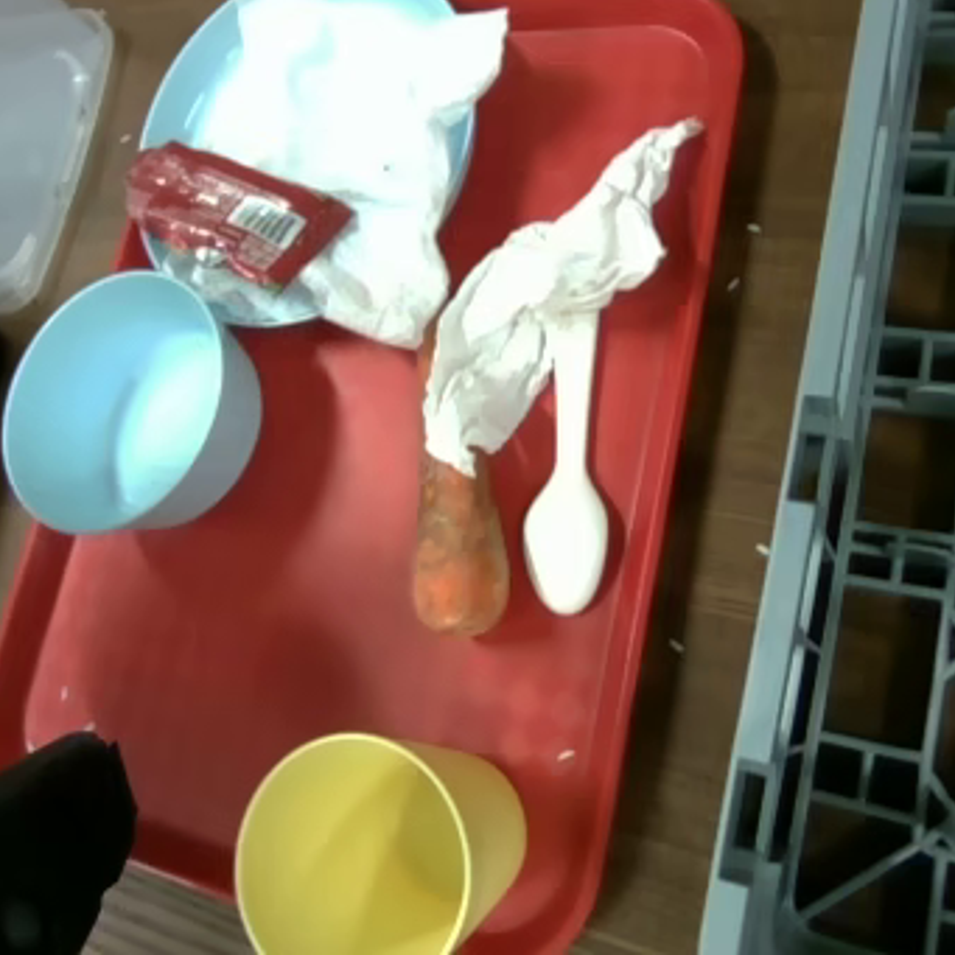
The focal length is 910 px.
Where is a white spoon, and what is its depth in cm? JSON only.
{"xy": [567, 516], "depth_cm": 35.0}
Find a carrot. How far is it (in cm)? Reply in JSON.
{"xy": [460, 553], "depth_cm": 33.1}
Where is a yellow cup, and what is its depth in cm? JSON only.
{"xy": [379, 847], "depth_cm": 31.3}
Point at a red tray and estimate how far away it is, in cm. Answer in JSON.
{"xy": [219, 637], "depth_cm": 39.5}
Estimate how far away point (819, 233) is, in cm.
35.8
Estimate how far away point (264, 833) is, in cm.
27.4
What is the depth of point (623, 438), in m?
0.359
